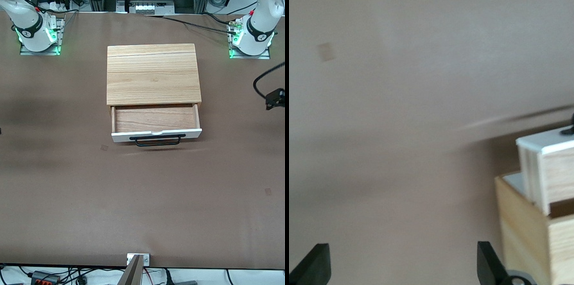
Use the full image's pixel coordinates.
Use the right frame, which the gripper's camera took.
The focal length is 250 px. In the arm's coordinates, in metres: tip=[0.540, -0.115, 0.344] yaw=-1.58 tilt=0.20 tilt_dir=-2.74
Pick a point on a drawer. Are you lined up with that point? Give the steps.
Drawer: pixel (573, 159)
Spot straight below the gripper: (401, 138)
Gap right in the picture ≈ 0.273 m
Gap up in the picture ≈ -0.018 m
Picture right, in the arm's axes = (cos(yaw), sin(yaw)) = (cos(-1.58), sin(-1.58)) = (-0.009, -1.000)
Picture up, in the arm's axes = (-sin(yaw), cos(yaw)) = (1.000, -0.009)
Move = gap right × picture right + gap up × picture up = 0.273 × (-0.009, -1.000) + (-0.018) × (1.000, -0.009) = (-0.020, -0.273) m
Target = tip + move = (0.540, -0.115) + (-0.020, -0.273) = (0.520, -0.388) m
Length of the move = √((-0.020)² + (-0.273)²) = 0.274 m
Lined up (within 0.02 m)? 0.274 ≥ 0.02, so no
